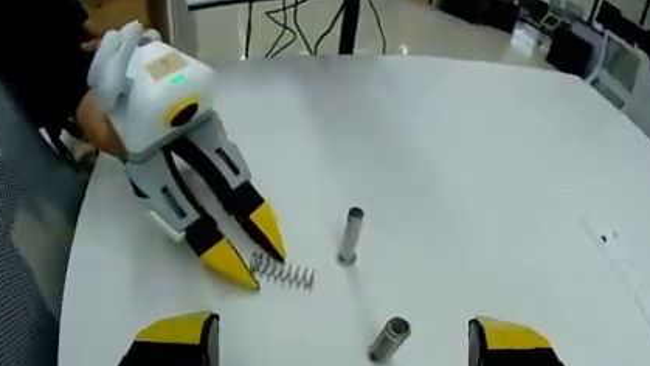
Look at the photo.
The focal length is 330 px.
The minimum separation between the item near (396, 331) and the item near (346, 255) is 0.073m.
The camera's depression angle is 44°.
